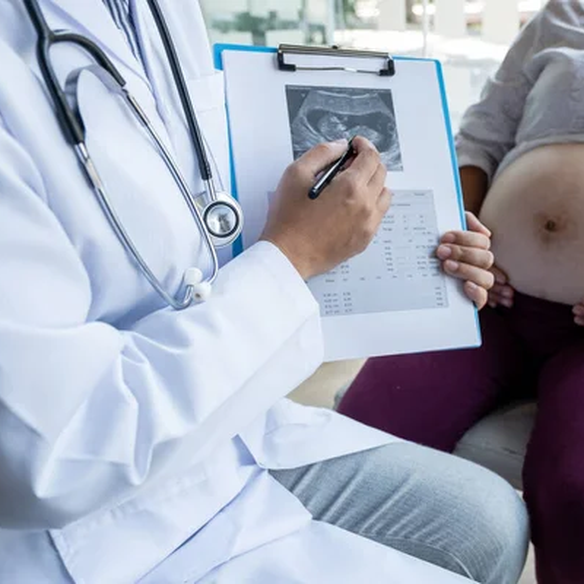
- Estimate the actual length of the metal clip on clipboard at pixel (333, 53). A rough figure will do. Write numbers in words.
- One hundred fourteen millimetres
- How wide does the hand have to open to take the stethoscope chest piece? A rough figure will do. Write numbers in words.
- Forty-three millimetres
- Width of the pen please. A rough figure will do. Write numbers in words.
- Ten millimetres
